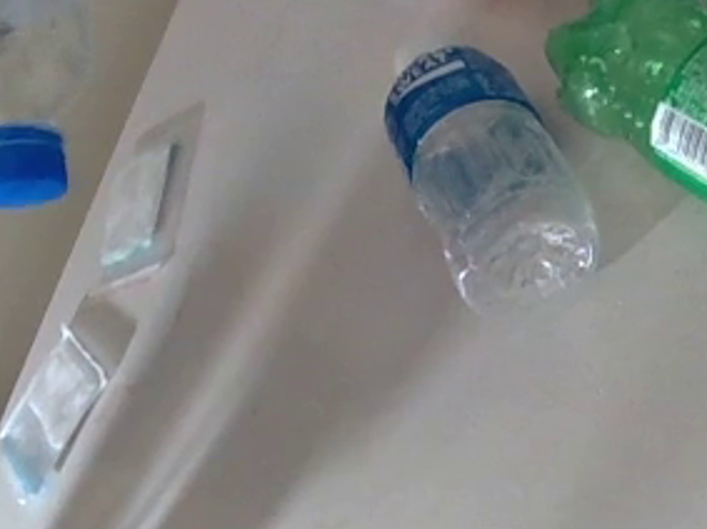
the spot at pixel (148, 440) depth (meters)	0.593
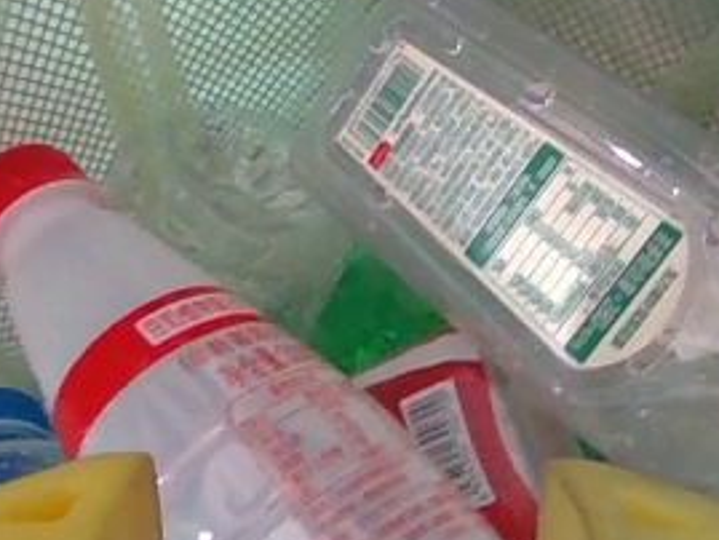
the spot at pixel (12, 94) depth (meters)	0.234
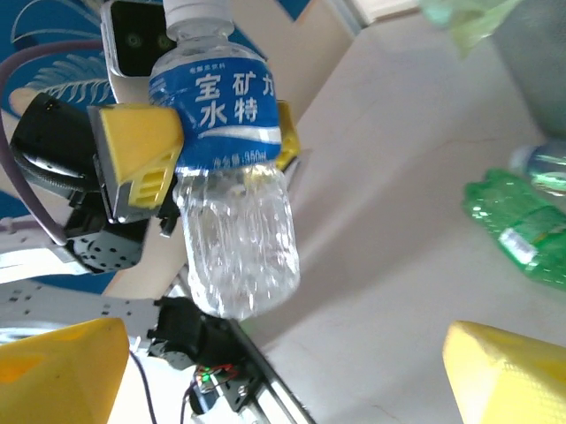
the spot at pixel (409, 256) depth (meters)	0.439
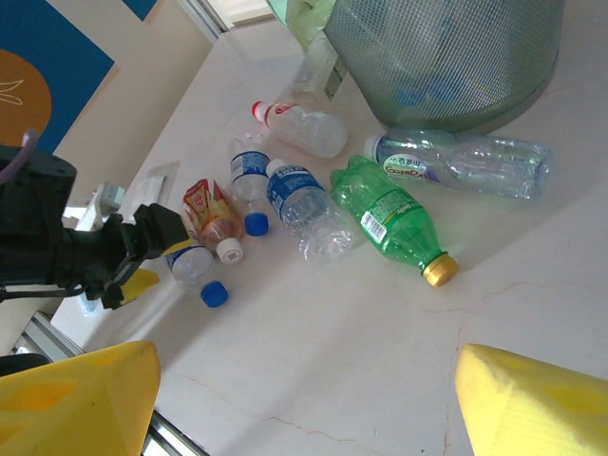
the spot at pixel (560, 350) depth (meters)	0.288
